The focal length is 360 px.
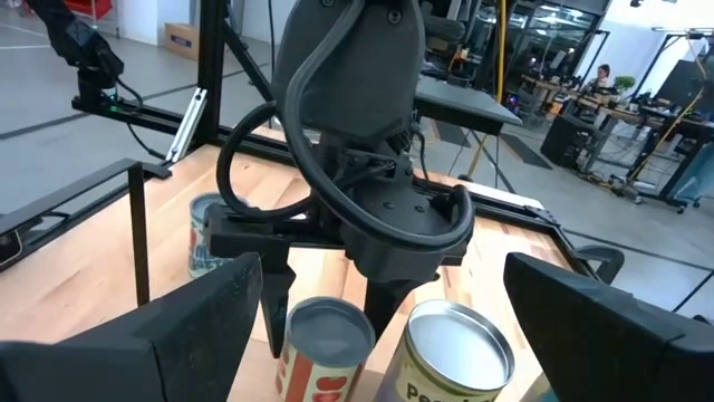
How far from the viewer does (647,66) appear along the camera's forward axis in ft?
13.12

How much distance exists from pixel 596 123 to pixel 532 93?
0.80 metres

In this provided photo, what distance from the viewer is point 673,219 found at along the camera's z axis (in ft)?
12.02

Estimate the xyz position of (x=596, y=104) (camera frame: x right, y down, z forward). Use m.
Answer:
(2.740, -1.126, 4.042)

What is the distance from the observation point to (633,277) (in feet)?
8.07

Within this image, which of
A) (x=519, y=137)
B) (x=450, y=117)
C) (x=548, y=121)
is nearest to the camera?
(x=450, y=117)

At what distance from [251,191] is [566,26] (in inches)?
189.26

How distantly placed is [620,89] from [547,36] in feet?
3.39

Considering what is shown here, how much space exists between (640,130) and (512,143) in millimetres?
1441

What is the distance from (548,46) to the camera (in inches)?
164.58

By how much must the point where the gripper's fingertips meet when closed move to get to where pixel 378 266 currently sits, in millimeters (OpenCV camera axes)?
(2, 14, 81)

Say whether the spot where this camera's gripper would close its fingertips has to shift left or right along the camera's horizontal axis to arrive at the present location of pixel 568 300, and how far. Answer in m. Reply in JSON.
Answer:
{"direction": "right", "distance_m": 0.037}

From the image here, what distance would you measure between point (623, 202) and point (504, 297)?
423.0cm

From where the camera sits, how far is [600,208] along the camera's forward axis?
346.2cm

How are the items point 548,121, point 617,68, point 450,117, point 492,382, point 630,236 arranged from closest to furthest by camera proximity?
point 492,382
point 450,117
point 630,236
point 617,68
point 548,121

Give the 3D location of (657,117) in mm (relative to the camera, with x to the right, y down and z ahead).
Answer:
(3034, -861, 3566)

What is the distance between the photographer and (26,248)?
0.38 metres

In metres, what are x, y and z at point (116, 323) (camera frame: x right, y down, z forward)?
(-0.042, 0.021, 0.064)

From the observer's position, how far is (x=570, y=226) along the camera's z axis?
9.531ft

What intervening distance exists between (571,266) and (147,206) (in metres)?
0.71

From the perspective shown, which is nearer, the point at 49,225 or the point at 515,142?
the point at 49,225

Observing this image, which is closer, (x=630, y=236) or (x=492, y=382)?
(x=492, y=382)

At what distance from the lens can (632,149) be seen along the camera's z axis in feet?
13.75

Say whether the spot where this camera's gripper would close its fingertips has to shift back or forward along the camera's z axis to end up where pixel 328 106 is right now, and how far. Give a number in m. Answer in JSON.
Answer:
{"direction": "forward", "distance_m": 0.046}

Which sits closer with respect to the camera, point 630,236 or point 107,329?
point 107,329

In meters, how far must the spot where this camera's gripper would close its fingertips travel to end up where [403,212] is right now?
0.09

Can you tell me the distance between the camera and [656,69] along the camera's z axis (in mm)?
3930
